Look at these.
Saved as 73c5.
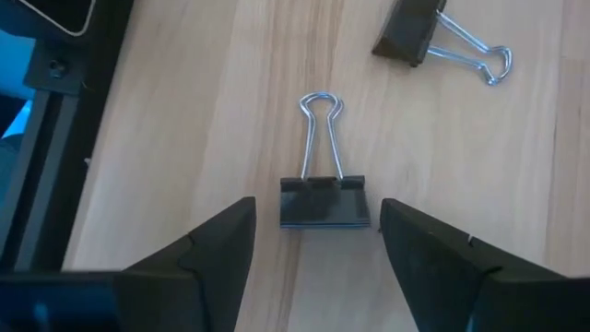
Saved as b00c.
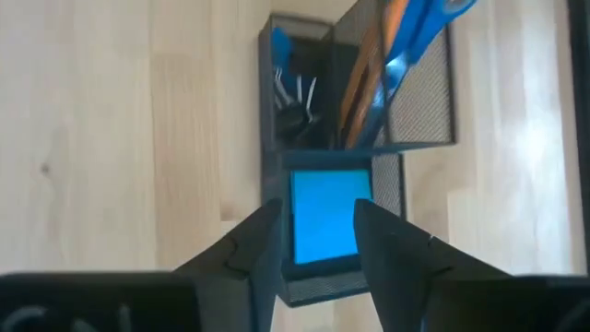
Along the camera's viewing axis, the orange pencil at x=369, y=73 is 20.5 cm out.
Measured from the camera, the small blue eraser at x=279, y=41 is 23.7 cm away.
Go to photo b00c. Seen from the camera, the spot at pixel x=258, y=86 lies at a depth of 25.3 cm.
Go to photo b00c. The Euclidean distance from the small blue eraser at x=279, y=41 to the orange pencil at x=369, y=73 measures 7.9 cm.
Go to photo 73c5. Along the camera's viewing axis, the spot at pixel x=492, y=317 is 5.6 cm out.
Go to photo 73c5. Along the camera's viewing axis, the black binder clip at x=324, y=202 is 11.3 cm out.
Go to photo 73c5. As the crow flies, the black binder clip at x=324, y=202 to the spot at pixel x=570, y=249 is 9.8 cm.
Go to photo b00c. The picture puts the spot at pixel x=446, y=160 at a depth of 31.8 cm.
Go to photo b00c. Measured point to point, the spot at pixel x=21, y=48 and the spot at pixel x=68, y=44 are 2.6 cm apart.
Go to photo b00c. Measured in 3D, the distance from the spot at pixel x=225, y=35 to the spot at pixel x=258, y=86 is 4.8 cm.
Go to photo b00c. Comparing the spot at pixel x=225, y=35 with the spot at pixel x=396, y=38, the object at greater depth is the spot at pixel x=225, y=35.
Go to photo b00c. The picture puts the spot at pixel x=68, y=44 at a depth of 20.3 cm.
